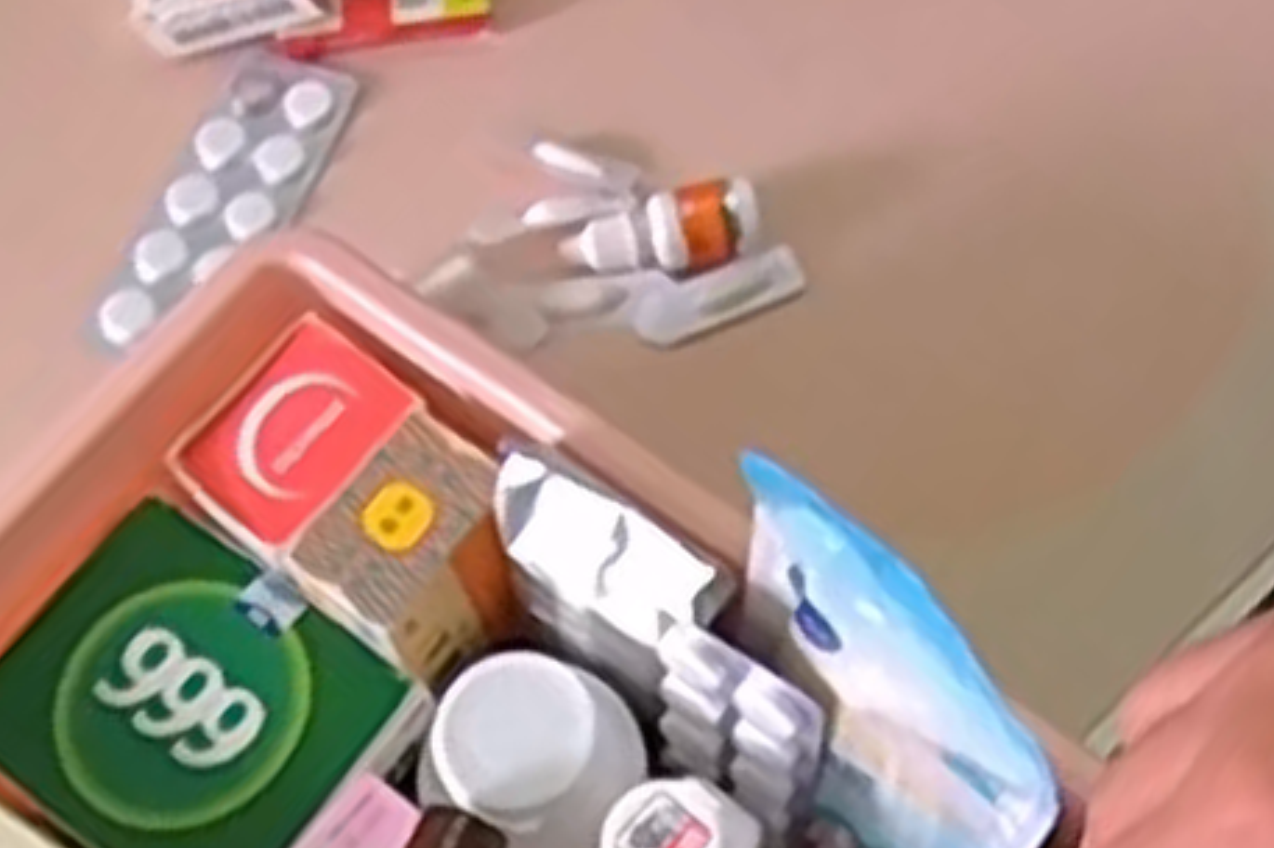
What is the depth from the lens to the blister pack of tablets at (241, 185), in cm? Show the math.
Edge pixels: (287, 60), (120, 355)
Real span parallel to the image plane ≈ 10.9 cm
Span in pixels = √((287 - 120)² + (355 - 60)²) = 339 px
Focal length ≈ 2010 px
Distance = focal length · real span / span in pixels = 2010 · 10.9 / 339 = 64.6 cm
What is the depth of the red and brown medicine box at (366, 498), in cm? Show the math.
Edge pixels: (235, 391), (514, 627)
Real span parallel to the image plane ≈ 9.3 cm
Span in pixels = √((514 - 235)² + (627 - 391)²) = 365 px
Distance = focal length · real span / span in pixels = 2010 · 9.3 / 365 = 51.2 cm
